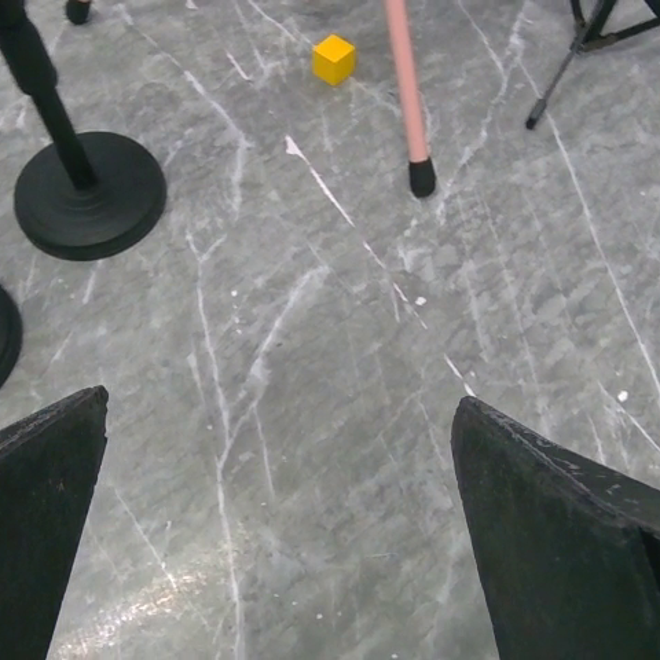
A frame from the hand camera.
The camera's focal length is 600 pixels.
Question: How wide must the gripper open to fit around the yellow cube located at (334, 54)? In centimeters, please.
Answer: Something like 3.6 cm.

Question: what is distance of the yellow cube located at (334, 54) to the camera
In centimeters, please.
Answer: The yellow cube located at (334, 54) sits about 47.7 cm away.

